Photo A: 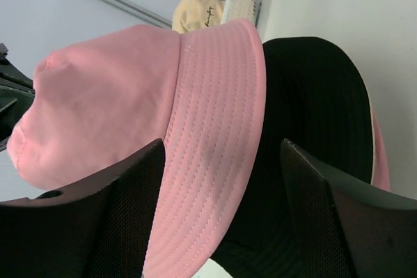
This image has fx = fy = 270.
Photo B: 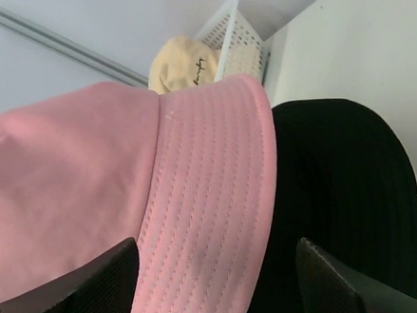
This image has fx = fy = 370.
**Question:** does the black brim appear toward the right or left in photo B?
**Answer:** right

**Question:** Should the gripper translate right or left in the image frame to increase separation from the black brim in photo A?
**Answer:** left

